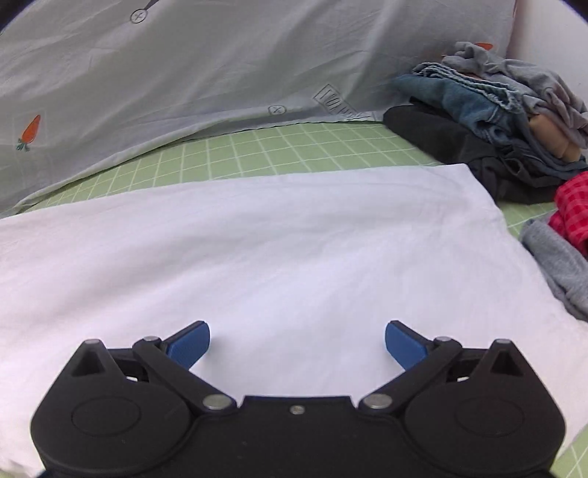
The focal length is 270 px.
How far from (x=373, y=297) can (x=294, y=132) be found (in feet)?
1.044

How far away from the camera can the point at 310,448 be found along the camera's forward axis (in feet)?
0.141

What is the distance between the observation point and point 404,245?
204 millimetres

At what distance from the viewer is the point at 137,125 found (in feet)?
1.178

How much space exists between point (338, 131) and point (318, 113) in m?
0.061

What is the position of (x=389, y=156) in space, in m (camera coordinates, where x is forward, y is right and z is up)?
(0.342, 0.122, 0.135)

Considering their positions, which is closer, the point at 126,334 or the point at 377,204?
the point at 126,334

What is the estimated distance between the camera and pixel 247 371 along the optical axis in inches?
5.83

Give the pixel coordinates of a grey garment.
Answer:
[559,265]

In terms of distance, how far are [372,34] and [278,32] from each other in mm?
148

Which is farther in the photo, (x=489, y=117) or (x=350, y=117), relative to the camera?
(x=350, y=117)

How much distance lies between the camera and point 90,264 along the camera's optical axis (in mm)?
182

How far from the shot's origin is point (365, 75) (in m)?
0.379

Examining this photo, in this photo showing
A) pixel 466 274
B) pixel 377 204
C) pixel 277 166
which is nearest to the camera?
pixel 466 274

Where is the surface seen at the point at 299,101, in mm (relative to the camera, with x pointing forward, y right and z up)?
(411, -1, 259)

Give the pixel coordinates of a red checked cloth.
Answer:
(573, 213)

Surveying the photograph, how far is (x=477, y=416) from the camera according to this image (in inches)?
1.70

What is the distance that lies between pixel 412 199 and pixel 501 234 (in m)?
0.098

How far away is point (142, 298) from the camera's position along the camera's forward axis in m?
0.173
